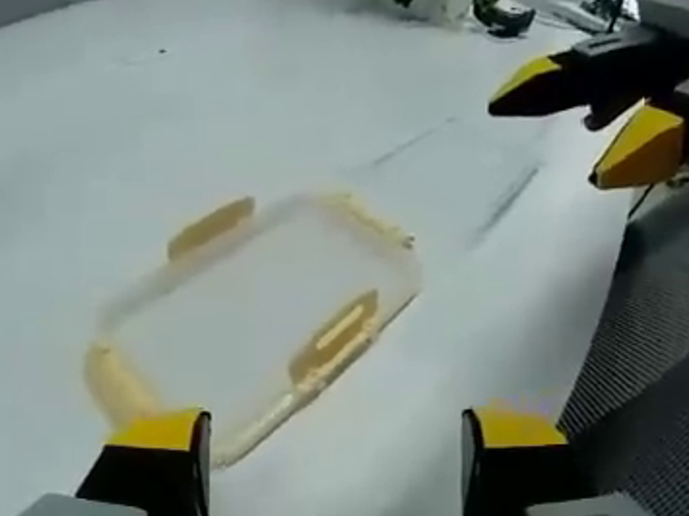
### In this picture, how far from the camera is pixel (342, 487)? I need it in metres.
Approximately 0.162 metres.

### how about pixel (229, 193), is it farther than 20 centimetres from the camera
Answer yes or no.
yes

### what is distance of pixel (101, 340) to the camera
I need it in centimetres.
Estimated at 19.0 centimetres.

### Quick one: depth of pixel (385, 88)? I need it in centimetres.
It's about 46.8 centimetres away.

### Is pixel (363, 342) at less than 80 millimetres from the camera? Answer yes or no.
no

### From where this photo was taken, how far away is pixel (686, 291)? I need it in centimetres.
Roughly 23.4 centimetres.

